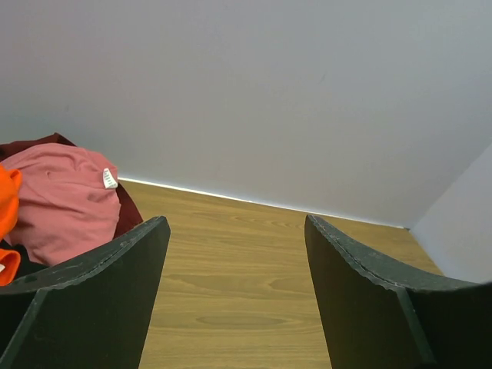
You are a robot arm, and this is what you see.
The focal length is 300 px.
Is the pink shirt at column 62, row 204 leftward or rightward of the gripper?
left
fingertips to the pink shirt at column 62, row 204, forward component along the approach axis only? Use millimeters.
149 mm
